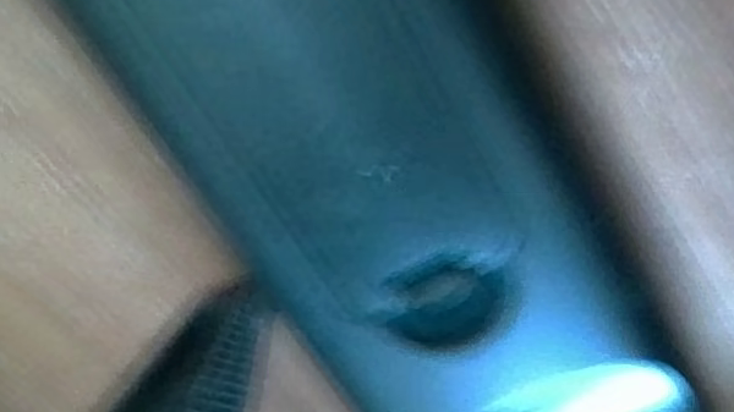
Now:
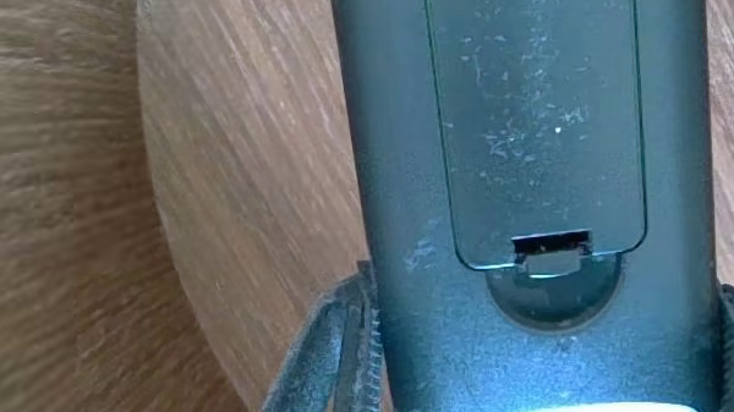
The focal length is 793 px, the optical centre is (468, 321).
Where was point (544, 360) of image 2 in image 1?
moved
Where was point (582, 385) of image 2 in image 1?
moved
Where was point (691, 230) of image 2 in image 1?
moved
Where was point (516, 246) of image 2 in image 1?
moved
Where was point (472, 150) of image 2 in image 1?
moved
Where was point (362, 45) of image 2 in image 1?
moved
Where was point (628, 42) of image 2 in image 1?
moved
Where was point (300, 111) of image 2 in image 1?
out of view
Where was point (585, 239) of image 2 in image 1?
moved
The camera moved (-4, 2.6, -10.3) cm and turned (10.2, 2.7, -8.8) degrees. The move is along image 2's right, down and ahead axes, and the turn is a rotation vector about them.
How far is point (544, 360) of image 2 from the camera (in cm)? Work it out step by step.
Match in image 1: it moved, so can't triangulate
Depth by eye: about 10.2 cm
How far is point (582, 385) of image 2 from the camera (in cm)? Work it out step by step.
Match in image 1: it moved, so can't triangulate
Depth by eye: about 10.3 cm
